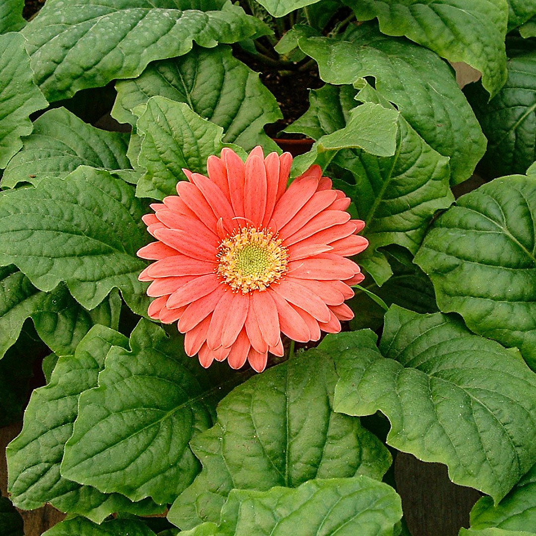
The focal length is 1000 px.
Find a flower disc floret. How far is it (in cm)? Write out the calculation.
Location: (251, 260)
Edge pixels: (218, 268), (286, 251)
Size in pixels = sqrt((286 - 218)^2 + (268 - 251)^2) = 70 px
Real size: about 3.0 cm
Distance from the camera = focal length * real size / size in pixels = 1000 * 3.0 / 70 = 42.9 cm
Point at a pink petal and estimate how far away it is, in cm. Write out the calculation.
Location: (255, 190)
Edge pixels: (254, 155), (255, 227)
Size in pixels = sqrt((255 - 254)^2 + (227 - 155)^2) = 72 px
Real size: about 3.0 cm
Distance from the camera = focal length * real size / size in pixels = 1000 * 3.0 / 72 = 41.7 cm
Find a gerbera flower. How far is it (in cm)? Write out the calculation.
Location: (252, 258)
Edge pixels: (149, 306), (348, 214)
Size in pixels = sqrt((348 - 149)^2 + (306 - 214)^2) = 219 px
Real size: about 9.0 cm
Distance from the camera = focal length * real size / size in pixels = 1000 * 9.0 / 219 = 41.1 cm
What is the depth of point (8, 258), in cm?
40.0
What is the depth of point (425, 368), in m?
0.43
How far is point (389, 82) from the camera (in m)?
0.46
